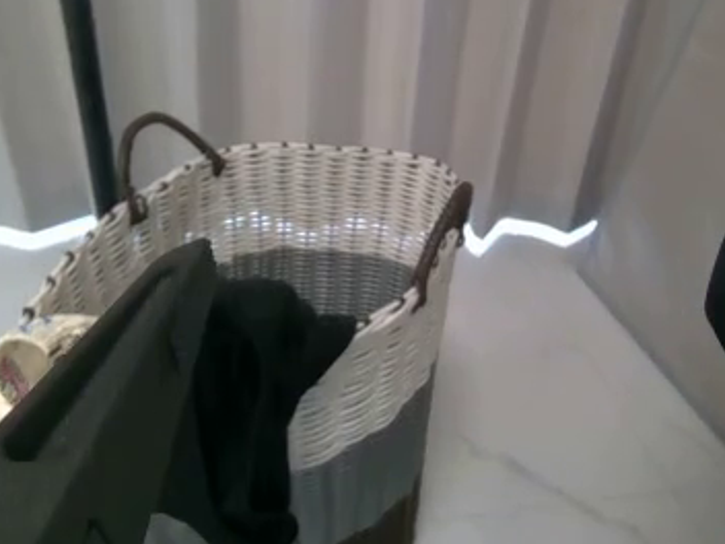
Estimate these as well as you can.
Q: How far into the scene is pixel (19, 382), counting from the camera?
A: Approx. 0.431 meters.
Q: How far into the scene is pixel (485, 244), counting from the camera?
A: Approx. 1.490 meters.
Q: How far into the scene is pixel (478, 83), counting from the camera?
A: Approx. 1.310 meters.
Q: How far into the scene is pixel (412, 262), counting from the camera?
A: Approx. 0.881 meters.
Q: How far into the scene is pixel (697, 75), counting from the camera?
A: Approx. 1.203 meters.
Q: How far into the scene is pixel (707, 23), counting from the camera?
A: Approx. 1.181 meters.
